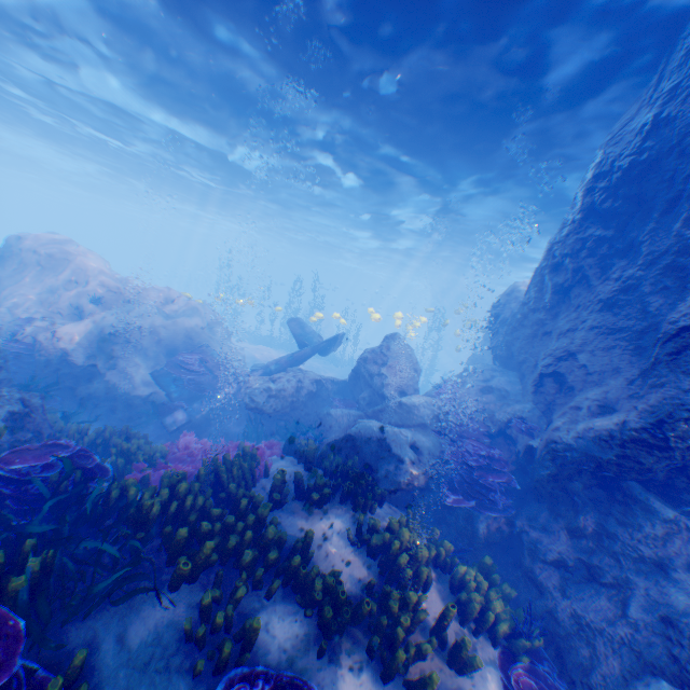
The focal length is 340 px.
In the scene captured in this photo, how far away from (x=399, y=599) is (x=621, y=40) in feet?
38.8

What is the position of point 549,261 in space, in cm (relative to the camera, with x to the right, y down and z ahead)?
(628, -257, 1061)

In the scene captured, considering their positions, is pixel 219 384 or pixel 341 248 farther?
pixel 341 248

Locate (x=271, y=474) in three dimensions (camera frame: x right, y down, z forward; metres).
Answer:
(-1.70, 3.00, 7.96)

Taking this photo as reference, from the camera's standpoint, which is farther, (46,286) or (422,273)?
(422,273)

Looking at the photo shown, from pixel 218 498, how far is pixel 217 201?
3493cm

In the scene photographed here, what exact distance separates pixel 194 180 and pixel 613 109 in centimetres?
2865

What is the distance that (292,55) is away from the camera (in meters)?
10.6

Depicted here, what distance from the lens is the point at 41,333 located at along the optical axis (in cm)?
1266

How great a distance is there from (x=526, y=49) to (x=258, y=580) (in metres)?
12.3

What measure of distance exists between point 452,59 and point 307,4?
393cm

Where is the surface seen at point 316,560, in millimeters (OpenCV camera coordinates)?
(-478, 3602, 5777)

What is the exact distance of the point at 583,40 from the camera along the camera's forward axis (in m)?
7.71

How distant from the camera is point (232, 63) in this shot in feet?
38.3

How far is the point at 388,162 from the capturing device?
53.4 feet

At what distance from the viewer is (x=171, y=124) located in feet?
59.7

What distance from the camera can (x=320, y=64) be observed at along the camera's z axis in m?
10.6

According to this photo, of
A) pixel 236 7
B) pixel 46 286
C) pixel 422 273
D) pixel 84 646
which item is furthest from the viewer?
pixel 422 273

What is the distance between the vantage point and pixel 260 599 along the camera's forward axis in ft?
16.0

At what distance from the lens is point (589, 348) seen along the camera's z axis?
8492 millimetres

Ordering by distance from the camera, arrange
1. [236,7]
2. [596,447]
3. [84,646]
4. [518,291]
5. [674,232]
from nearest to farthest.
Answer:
1. [84,646]
2. [596,447]
3. [674,232]
4. [236,7]
5. [518,291]

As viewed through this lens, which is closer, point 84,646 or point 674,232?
point 84,646

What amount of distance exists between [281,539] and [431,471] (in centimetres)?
486
